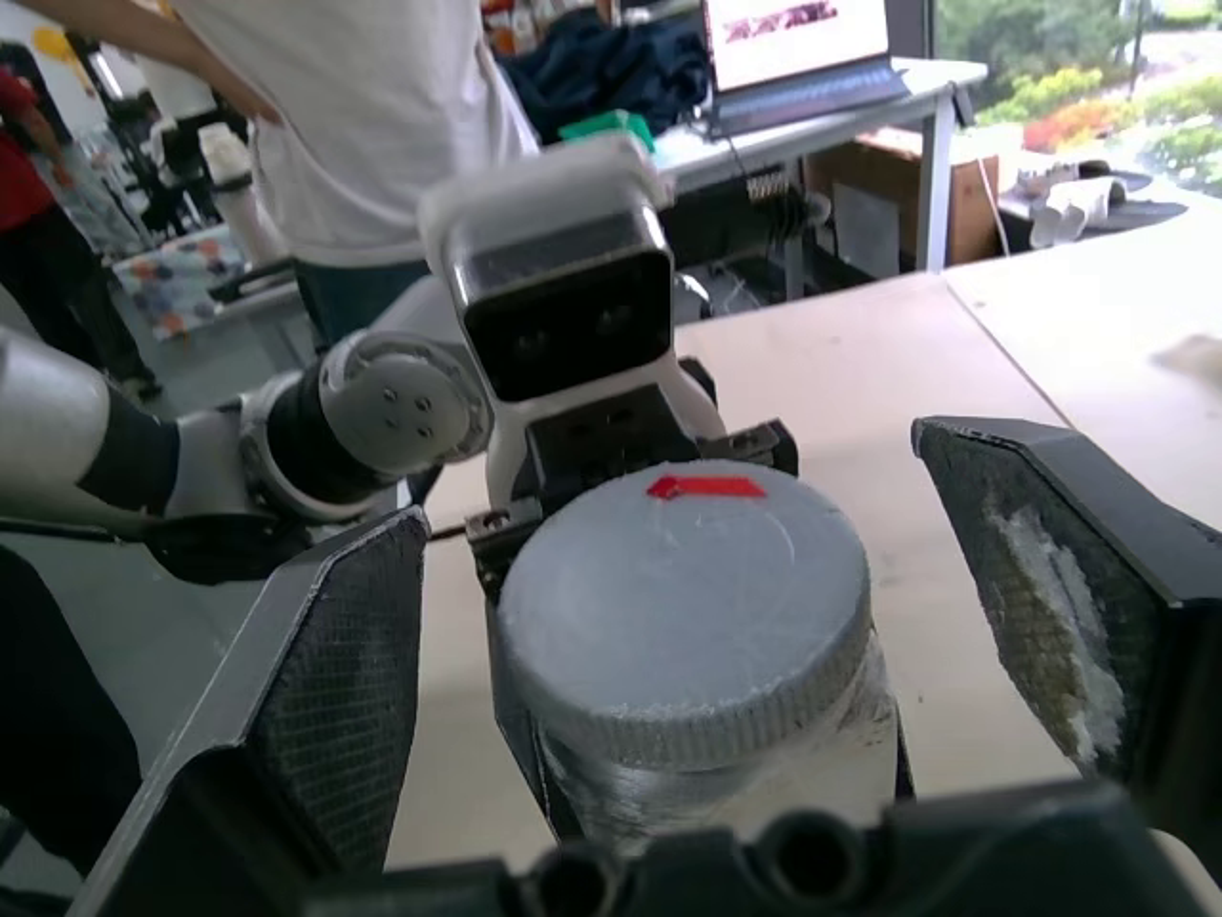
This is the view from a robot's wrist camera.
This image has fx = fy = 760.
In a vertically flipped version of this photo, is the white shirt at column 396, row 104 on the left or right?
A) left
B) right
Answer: A) left
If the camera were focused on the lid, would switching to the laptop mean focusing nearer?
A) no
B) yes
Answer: A) no
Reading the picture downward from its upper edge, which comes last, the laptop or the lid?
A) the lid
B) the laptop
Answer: A) the lid
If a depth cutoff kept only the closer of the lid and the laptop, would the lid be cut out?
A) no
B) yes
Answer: A) no
